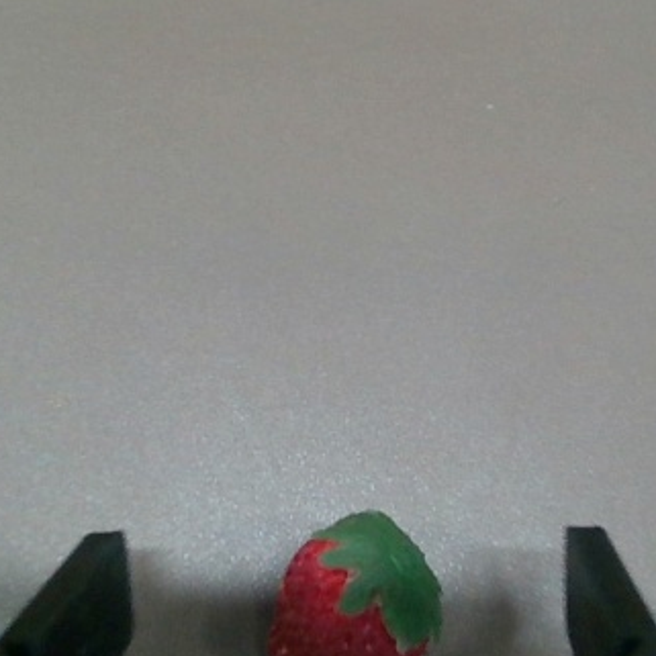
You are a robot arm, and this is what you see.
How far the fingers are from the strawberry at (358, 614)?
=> around 0.7 in
